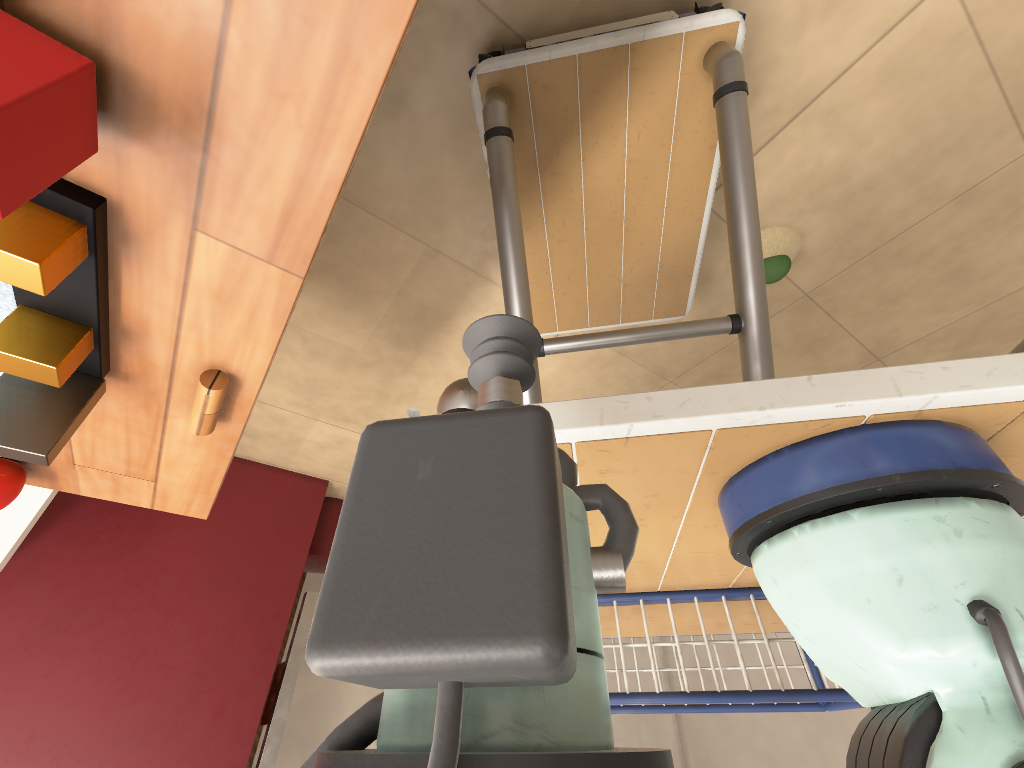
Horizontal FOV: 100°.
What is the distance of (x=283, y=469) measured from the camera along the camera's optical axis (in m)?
2.307

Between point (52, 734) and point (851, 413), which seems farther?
point (52, 734)

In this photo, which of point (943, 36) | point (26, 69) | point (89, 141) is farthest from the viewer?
point (943, 36)

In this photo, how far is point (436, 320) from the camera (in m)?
1.492

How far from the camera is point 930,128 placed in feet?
3.366

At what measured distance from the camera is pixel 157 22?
286 millimetres

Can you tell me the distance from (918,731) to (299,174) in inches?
20.94

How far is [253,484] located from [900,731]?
250.2 cm

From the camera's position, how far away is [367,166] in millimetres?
1089

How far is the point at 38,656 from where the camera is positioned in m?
1.504

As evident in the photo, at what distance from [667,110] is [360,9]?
0.781 metres

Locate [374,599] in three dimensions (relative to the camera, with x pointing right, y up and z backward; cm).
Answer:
(-1.7, -2.6, -5.2)

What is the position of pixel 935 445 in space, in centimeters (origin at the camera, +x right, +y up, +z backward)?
(24.3, -3.5, -24.7)

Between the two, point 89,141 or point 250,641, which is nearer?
point 89,141

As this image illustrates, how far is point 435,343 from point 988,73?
156.2cm

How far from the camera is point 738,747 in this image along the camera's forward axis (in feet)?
12.155

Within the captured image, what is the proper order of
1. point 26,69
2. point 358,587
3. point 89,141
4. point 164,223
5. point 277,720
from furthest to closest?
point 277,720, point 164,223, point 89,141, point 26,69, point 358,587

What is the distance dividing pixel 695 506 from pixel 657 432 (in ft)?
0.410

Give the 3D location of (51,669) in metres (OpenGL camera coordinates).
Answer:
(-1.612, -0.999, -1.505)

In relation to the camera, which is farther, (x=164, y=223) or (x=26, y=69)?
(x=164, y=223)

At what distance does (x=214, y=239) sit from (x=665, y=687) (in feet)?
17.680

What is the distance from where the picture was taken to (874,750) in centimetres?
23.3

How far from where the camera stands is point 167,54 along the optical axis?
0.982 feet
